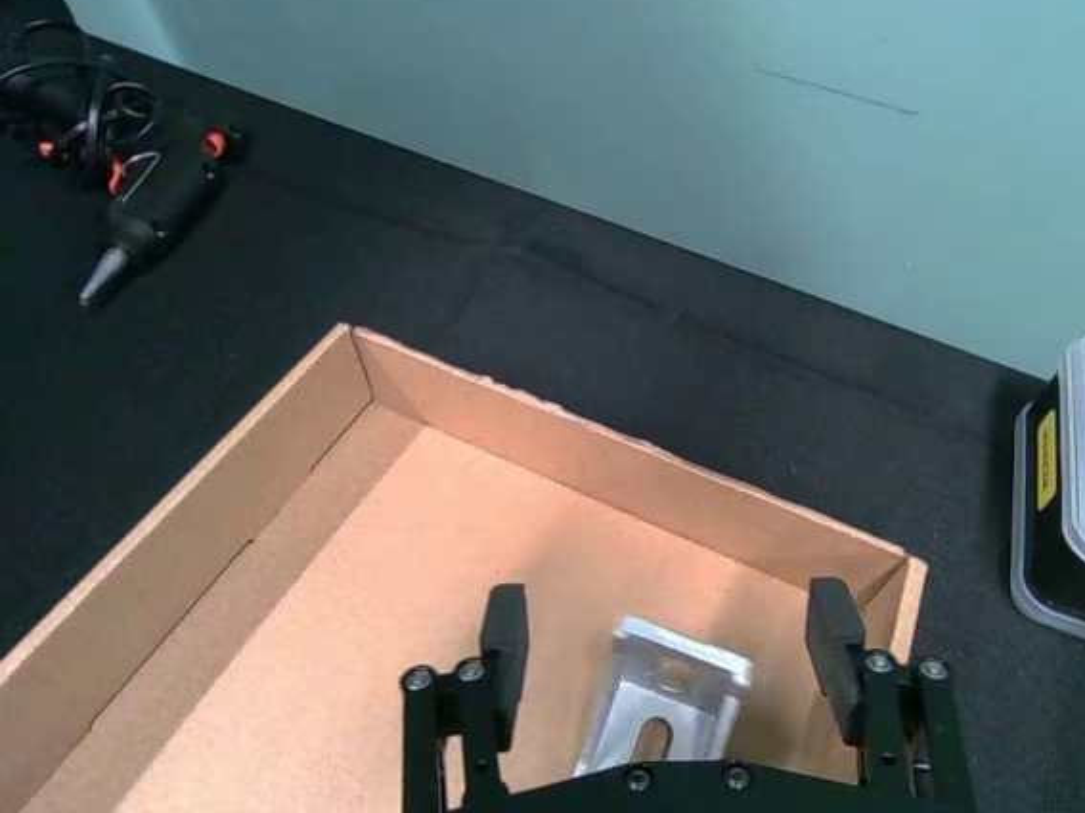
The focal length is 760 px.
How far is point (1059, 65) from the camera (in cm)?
46.2
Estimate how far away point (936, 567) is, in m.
0.254
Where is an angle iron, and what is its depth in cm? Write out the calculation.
Pixel: (661, 708)
Opposite edges: (606, 695), (731, 731)
Size in the image = √((731 - 606)² + (731 - 695)²) = 130 px
Actual size ≈ 3.7 cm
Depth = focal length × actual size / size in the image = 760 × 3.7 / 130 = 21.6 cm
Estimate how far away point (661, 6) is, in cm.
55.9
